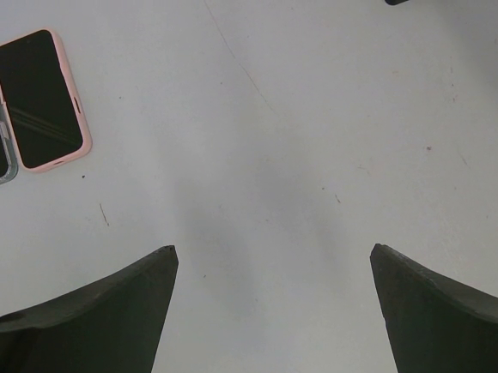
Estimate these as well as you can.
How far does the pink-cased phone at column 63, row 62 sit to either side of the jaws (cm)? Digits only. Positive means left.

23.0

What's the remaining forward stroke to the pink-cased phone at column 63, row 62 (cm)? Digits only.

27.2

